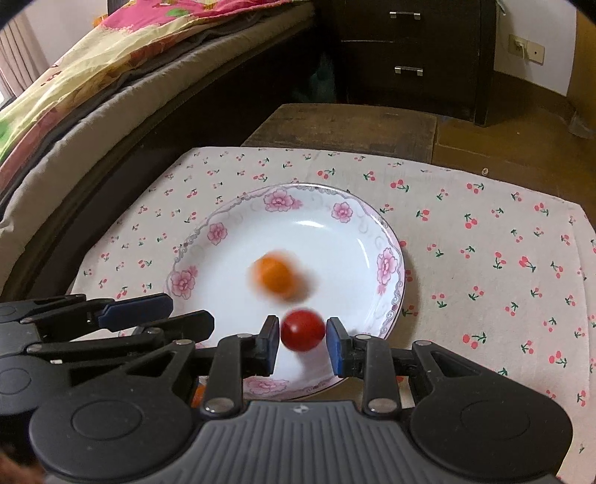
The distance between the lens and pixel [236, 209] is 0.252 metres.
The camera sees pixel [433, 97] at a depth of 0.728 metres.
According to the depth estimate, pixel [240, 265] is 0.238 metres from the camera.
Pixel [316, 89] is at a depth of 0.783 metres.
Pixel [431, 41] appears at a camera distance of 0.566 metres.
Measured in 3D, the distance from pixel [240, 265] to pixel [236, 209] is 0.053 metres.
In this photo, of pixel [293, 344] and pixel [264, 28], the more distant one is pixel [264, 28].
